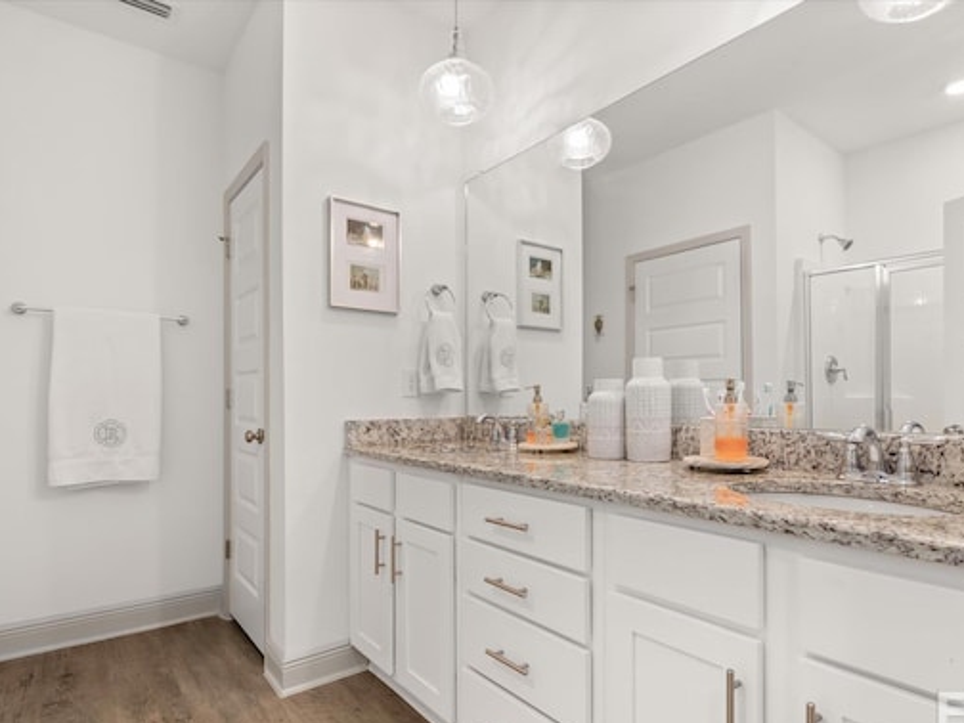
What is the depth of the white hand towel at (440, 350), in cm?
241.2
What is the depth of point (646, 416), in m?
1.672
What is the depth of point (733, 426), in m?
1.464
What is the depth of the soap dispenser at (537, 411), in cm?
213.5
